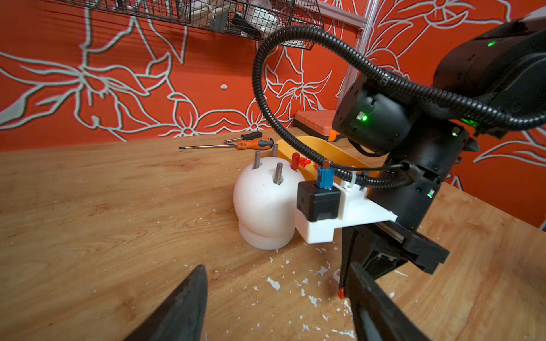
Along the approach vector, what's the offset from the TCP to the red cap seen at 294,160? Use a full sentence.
Along the gripper's pointing direction, the red cap seen at 294,160 lies ahead of the fingertips by 18.7 cm.
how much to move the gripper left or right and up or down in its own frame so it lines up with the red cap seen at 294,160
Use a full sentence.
To center the red cap seen at 294,160 on the tool axis, the gripper moves 2.6 cm right and 3.1 cm down.
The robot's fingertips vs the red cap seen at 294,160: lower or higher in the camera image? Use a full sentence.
In the camera image, the robot's fingertips appear lower than the red cap seen at 294,160.
